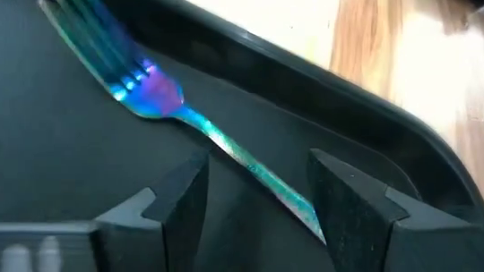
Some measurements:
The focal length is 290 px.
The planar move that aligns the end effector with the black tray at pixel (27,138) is 9 centimeters to the left and 1 centimeter up.
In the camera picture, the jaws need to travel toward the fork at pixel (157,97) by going up.
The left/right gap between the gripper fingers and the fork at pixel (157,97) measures 4 centimeters to the left.
